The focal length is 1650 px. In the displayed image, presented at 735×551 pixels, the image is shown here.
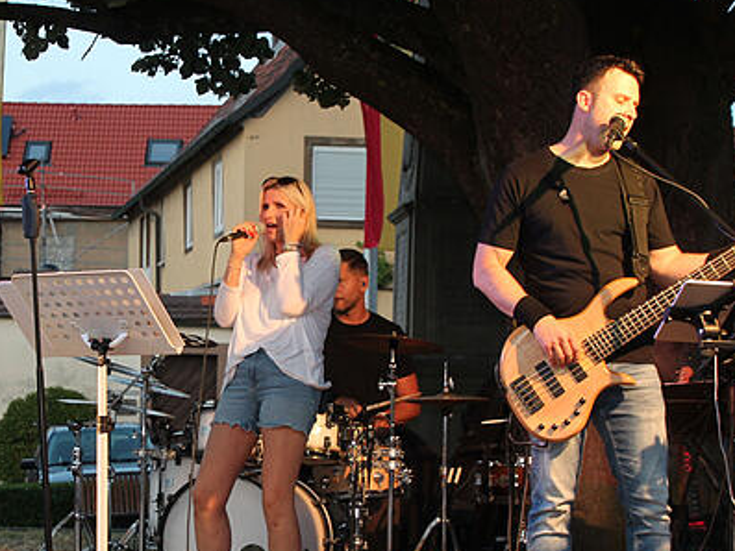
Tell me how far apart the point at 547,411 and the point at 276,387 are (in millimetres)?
1736

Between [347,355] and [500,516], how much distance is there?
1.67 meters

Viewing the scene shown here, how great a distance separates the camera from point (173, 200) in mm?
51508

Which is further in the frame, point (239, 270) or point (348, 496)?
point (348, 496)

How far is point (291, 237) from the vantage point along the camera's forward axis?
7728 millimetres

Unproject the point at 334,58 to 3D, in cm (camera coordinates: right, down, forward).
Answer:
(-20, -129, 976)

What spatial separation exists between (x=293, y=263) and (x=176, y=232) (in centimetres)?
4343

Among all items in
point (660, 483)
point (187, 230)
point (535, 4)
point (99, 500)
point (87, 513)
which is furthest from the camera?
point (187, 230)

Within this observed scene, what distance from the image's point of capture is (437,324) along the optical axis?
15573mm

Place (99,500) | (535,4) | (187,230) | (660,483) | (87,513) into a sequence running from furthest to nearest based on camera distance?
(187,230) > (87,513) > (535,4) > (99,500) > (660,483)

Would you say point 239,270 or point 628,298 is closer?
point 628,298

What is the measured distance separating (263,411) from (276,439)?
5.4 inches

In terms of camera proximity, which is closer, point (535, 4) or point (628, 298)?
point (628, 298)

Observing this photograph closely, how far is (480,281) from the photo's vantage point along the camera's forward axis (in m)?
6.26

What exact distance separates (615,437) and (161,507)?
14.0ft

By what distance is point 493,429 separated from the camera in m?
10.1

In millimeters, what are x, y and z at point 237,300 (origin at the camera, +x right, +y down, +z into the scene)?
(-597, 115, 7611)

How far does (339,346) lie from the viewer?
33.6 ft

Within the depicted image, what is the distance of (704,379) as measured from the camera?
8228 mm

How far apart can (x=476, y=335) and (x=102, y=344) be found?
336 inches

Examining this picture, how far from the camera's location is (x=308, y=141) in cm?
4041

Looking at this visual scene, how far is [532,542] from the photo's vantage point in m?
6.03

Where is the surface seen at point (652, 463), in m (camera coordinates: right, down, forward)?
(1.03, 0.68, 6.09)
